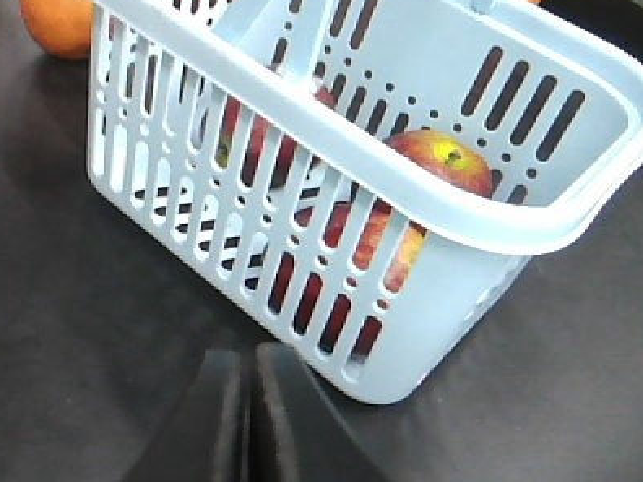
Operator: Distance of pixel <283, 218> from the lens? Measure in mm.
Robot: approx. 349 mm
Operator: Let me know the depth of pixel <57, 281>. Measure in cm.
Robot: approx. 39.8 cm
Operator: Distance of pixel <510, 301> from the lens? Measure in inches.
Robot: approx. 19.4 in
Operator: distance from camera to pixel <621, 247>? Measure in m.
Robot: approx. 0.565 m
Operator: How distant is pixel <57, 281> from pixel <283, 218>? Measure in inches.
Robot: approx. 5.2 in
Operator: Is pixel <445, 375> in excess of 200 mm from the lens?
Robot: yes
